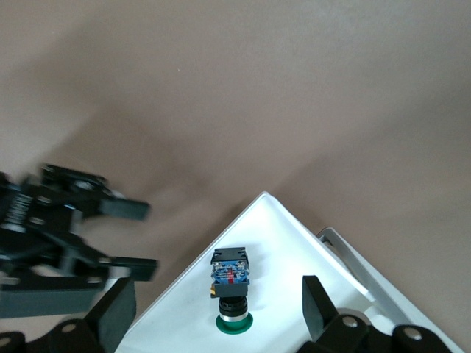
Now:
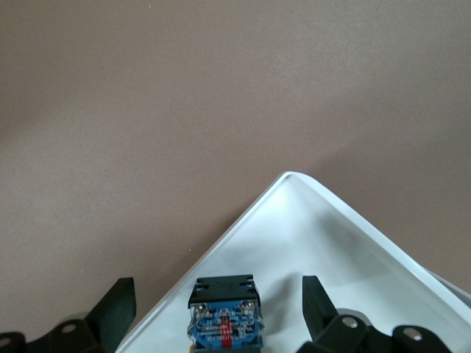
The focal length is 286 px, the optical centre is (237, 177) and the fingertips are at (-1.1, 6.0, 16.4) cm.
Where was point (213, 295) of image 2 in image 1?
[223, 257]
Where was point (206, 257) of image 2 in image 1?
[218, 239]
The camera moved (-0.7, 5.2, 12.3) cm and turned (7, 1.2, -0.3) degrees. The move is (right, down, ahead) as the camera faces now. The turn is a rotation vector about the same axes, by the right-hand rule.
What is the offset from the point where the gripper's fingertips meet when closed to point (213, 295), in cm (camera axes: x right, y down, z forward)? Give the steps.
In image 1: (223, 257)
Lens distortion: small
Corrected for the turn = (223, 257) rotated by (-7, -1.2, 0.3) degrees = (216, 296)
Disparity in x = 216 - 213 = 3 px, too small to triangulate
Depth by eye: about 14.3 cm
Right of the camera = (x - centre x) * depth / focal length = (213 - 237) * 14.3 / 286 = -1.2 cm
Down from the camera = (y - centre y) * depth / focal length = (295 - 177) * 14.3 / 286 = 5.9 cm
From the fingertips = (right, down, depth) - fingertips = (-1.2, 5.9, 14.3) - (-1.1, 6.0, 16.4) = (-0.1, -0.1, -2.1) cm
Would closing now pinch that exact spot? yes
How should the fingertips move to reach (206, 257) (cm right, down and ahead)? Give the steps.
In image 1: (218, 239)
Lens distortion: small, but the shift is too small to rely on once the turn is undone
Depth by eye: about 22.0 cm
Right of the camera = (x - centre x) * depth / focal length = (206 - 237) * 22.0 / 286 = -2.4 cm
Down from the camera = (y - centre y) * depth / focal length = (257 - 177) * 22.0 / 286 = 6.2 cm
From the fingertips = (right, down, depth) - fingertips = (-2.4, 6.2, 22.0) - (-1.1, 6.0, 16.4) = (-1.3, 0.2, 5.6) cm
Would closing now pinch that exact spot? no
